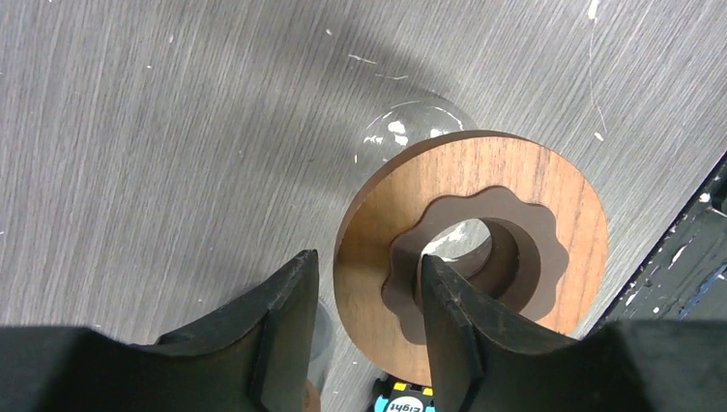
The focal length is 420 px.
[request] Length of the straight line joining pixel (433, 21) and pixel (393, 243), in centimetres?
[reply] 16.9
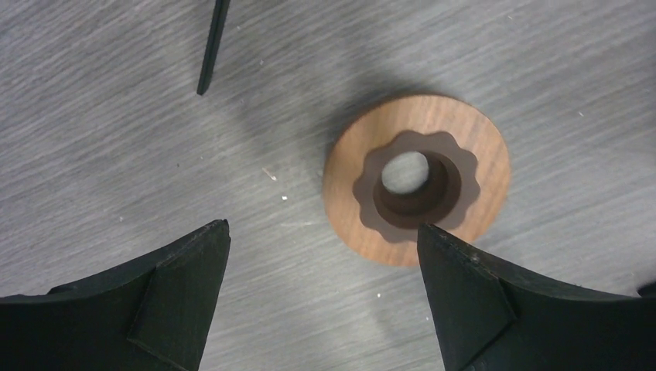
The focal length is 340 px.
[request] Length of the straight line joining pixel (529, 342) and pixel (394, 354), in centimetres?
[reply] 22.9
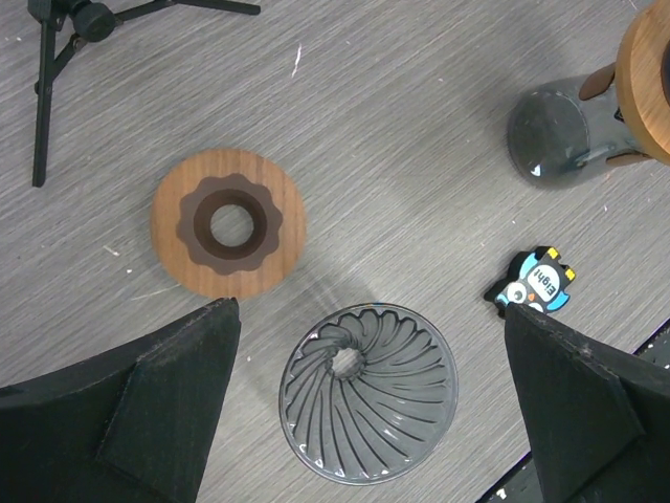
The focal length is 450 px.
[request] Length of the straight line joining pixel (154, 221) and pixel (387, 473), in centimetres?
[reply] 21.4
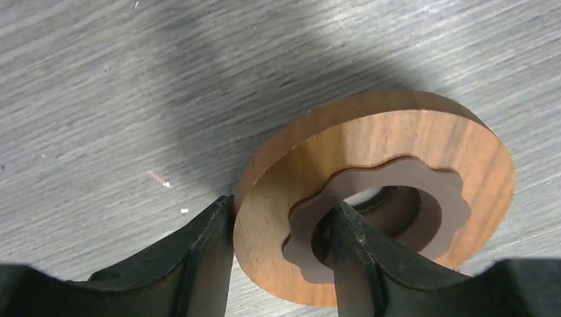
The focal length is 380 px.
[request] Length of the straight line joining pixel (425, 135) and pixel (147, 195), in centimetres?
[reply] 10.4
